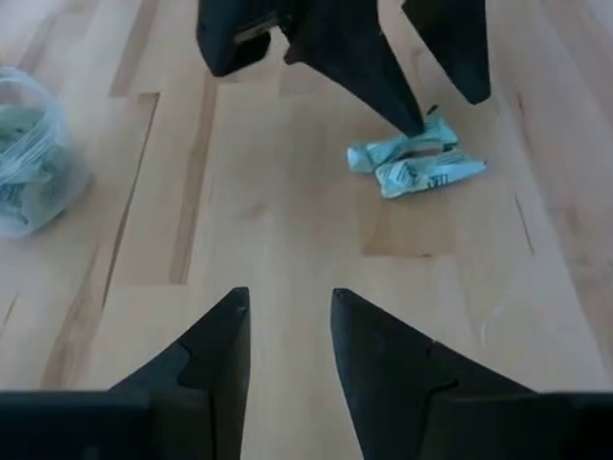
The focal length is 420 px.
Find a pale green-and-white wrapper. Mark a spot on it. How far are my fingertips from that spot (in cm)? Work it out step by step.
Where the fingertips would meet: at (292, 306), depth ≈ 11.0 cm
Pale green-and-white wrapper: at (410, 174), depth ≈ 20.9 cm
Ahead = object depth − fingertip depth = 20.9 − 11.0 = 9.9 cm
Right of the fingertips ≈ 6.9 cm
Down from the fingertips ≈ -4.9 cm
Distance = √(ahead² + right² + down²) = √(9.9² + 6.9² + (-4.9)²) = 13.0 cm
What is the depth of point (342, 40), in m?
0.183
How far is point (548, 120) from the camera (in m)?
0.224
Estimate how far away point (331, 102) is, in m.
0.262
